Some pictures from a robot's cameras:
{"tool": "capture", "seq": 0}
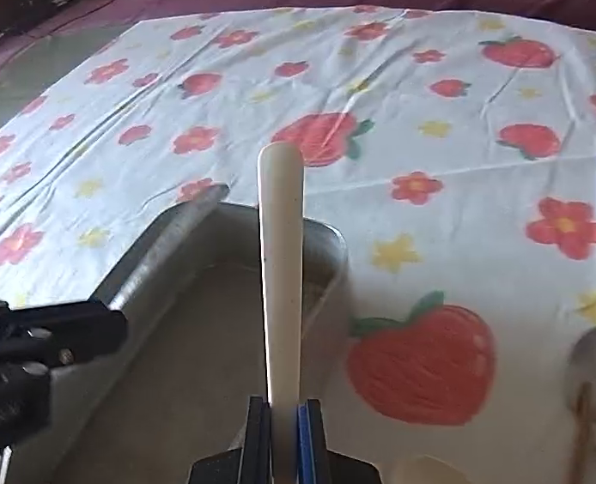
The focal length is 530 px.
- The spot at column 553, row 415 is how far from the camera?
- approx. 8.9 inches
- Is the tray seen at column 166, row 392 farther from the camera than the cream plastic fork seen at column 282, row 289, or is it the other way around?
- the tray
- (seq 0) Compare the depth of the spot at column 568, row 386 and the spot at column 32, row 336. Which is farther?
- the spot at column 568, row 386
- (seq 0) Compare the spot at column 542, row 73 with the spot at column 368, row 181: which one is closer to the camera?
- the spot at column 368, row 181
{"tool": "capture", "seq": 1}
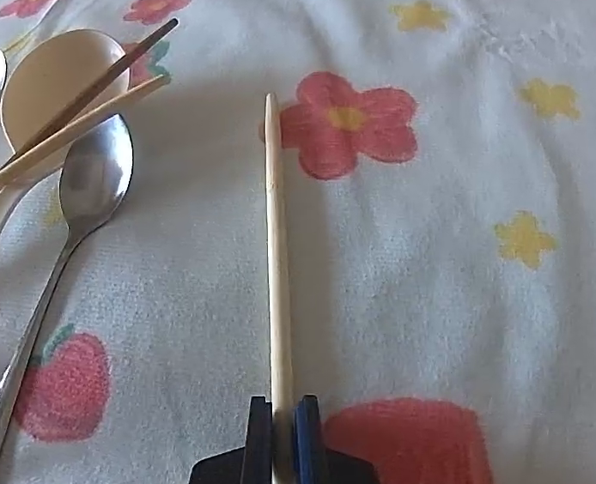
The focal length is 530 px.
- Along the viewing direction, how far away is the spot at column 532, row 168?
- approx. 6.6 inches
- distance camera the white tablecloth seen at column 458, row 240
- approx. 6.1 inches
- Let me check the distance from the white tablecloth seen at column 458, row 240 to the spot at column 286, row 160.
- approx. 2.5 inches
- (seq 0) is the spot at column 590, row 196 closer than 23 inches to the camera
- yes
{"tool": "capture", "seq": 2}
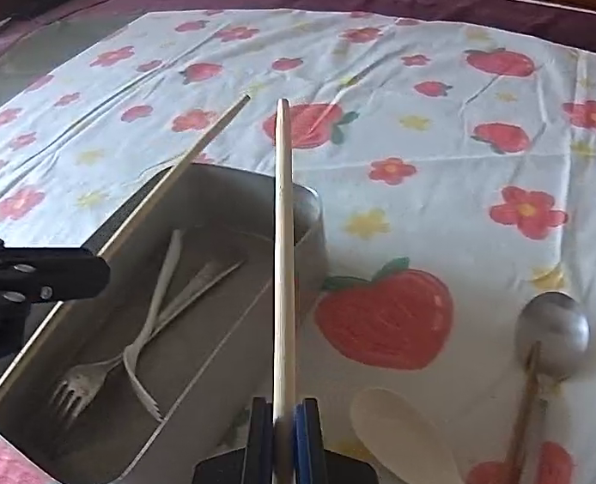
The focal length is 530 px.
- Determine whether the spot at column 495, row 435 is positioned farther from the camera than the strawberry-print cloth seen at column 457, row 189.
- no
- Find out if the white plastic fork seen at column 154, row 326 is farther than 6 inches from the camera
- yes
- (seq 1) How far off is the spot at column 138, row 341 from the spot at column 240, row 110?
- approx. 3.8 inches
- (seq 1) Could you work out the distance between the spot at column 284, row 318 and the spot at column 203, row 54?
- approx. 5.3 inches
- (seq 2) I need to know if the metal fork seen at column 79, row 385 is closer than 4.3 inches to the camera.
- no
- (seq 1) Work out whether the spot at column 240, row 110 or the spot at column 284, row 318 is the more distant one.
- the spot at column 240, row 110
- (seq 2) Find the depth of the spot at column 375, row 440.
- approx. 9.5 inches
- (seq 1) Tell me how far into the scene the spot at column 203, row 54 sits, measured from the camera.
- approx. 8.7 inches
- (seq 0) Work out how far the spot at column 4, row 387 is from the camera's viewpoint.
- approx. 4.8 inches
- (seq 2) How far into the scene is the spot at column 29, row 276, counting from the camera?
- approx. 6.7 inches
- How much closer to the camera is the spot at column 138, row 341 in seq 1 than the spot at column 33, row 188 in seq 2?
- 12.3 inches
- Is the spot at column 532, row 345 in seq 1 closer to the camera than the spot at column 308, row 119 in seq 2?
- yes
